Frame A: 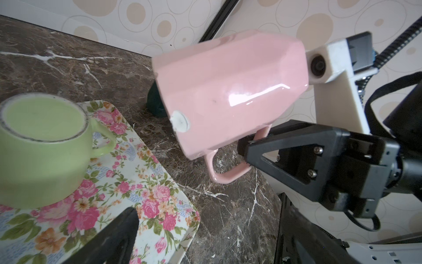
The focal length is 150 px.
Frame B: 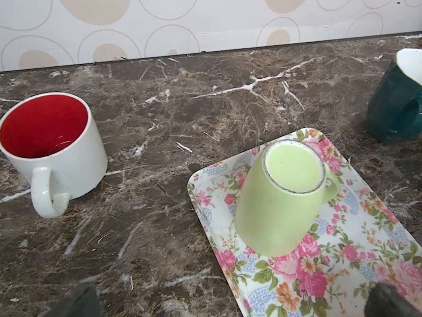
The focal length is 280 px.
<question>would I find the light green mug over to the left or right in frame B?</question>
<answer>Right</answer>
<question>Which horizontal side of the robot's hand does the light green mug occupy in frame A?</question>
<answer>Left</answer>
